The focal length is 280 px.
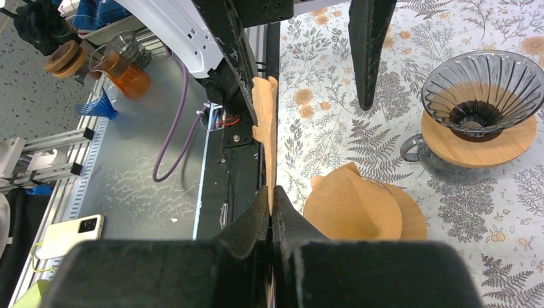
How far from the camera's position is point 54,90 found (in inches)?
77.54

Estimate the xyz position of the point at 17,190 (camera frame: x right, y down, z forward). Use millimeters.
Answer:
(-833, 119, 910)

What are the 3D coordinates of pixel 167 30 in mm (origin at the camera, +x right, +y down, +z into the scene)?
(-161, -190, 433)

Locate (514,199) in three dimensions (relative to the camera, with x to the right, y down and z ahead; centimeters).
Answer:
(34.1, 6.4, 38.7)

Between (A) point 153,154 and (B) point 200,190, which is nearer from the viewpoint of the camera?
(B) point 200,190

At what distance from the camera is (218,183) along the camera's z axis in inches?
22.28

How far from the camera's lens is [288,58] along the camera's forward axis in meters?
0.655

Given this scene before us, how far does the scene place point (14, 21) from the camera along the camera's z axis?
5.327ft

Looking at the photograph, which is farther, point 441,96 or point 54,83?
point 54,83

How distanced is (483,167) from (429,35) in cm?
33.9

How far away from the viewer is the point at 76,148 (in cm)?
78.6

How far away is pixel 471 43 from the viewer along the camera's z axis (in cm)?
51.2

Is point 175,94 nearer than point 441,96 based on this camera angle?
No

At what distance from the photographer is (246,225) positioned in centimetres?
9.0

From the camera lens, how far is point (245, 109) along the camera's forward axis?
60.7cm

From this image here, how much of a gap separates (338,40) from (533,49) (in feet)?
1.118

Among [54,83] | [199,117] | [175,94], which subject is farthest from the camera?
[54,83]

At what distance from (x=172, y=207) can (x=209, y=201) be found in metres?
0.090

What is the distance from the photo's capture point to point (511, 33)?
493mm

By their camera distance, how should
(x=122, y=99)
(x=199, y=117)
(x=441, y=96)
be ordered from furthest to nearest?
(x=122, y=99) > (x=199, y=117) > (x=441, y=96)

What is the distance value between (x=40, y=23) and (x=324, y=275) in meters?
2.193

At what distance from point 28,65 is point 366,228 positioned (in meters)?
2.366

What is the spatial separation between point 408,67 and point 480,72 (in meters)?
0.217
